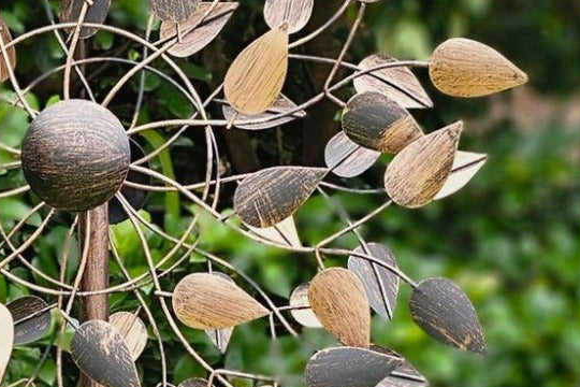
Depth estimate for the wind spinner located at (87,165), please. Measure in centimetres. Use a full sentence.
The range from the camera to the wind spinner located at (87,165) is 113.5 centimeters.
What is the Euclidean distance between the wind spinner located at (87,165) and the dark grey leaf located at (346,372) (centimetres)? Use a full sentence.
The dark grey leaf located at (346,372) lies at a distance from the wind spinner located at (87,165) of about 23.3 centimeters.
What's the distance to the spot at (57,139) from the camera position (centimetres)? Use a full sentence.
The spot at (57,139) is at a depth of 113.7 centimeters.
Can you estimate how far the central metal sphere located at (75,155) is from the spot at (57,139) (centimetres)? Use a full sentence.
The 3D distance between the spot at (57,139) and the central metal sphere located at (75,155) comes to 1.7 centimeters.
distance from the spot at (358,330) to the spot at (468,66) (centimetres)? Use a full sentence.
distance from the spot at (358,330) to the spot at (468,66) is roughly 19.9 centimeters
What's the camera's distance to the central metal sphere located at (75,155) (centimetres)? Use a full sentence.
The central metal sphere located at (75,155) appears at a camera distance of 113.4 centimeters.
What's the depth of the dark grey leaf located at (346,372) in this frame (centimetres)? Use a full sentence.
Measured from the camera, the dark grey leaf located at (346,372) is 118.1 centimeters away.
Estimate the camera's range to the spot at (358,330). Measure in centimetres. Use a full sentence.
Seen from the camera, the spot at (358,330) lies at a depth of 118.5 centimeters.
